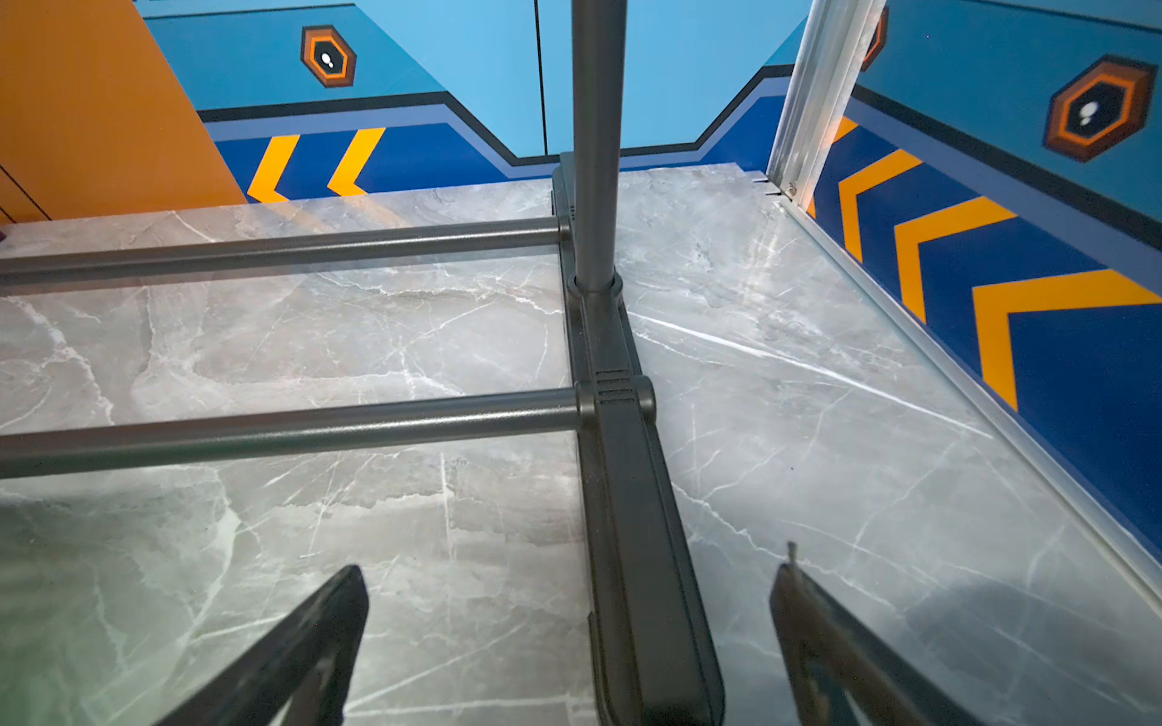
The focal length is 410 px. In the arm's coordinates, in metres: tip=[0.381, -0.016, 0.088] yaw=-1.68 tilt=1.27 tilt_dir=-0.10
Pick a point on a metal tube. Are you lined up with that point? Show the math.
Metal tube: pixel (603, 149)
Spot straight below the gripper: (579, 668)
Gap right in the picture ≈ 0.016 m
Gap up in the picture ≈ 0.161 m
Picture right, in the arm's axes = (cos(yaw), sin(yaw)) = (cos(-1.68), sin(-1.68)) = (-0.109, -0.994)
Picture up, in the arm's axes = (-sin(yaw), cos(yaw)) = (0.994, -0.109)
Move = gap right × picture right + gap up × picture up = 0.016 × (-0.109, -0.994) + 0.161 × (0.994, -0.109) = (0.158, -0.033) m
New position = tip + move = (0.381, -0.016) + (0.158, -0.033) = (0.539, -0.049) m
Length of the move = √(0.158² + (-0.033)²) = 0.161 m
Lined up (within 0.02 m)? 0.161 ≥ 0.02, so no
